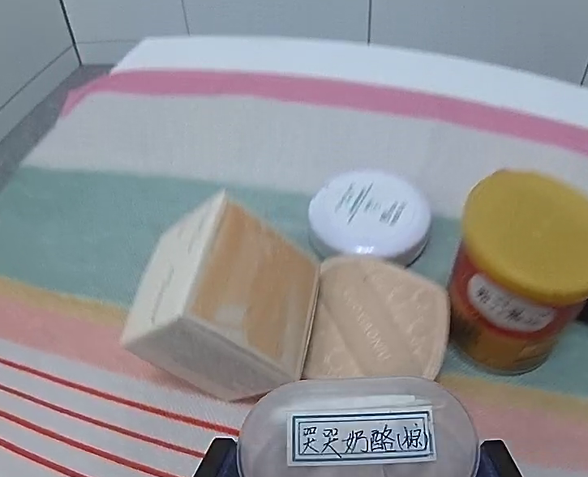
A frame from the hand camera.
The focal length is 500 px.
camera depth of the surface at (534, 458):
16 cm
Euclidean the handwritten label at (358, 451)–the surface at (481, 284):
8 cm
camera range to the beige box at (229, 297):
15 cm
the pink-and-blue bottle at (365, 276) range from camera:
not found
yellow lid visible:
yes
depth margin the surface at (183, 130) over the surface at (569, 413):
14 cm
